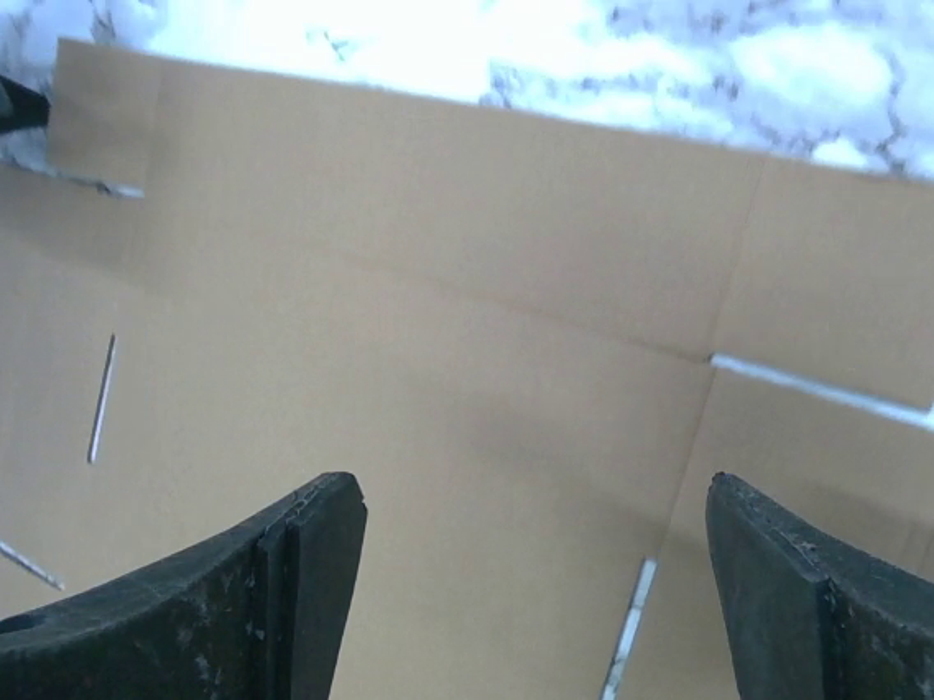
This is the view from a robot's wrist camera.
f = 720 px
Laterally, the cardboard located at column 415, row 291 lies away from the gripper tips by 4.3 centimeters left.
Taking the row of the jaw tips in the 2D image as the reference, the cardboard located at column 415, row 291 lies above it.
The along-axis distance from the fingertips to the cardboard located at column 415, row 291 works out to 10.6 centimeters.
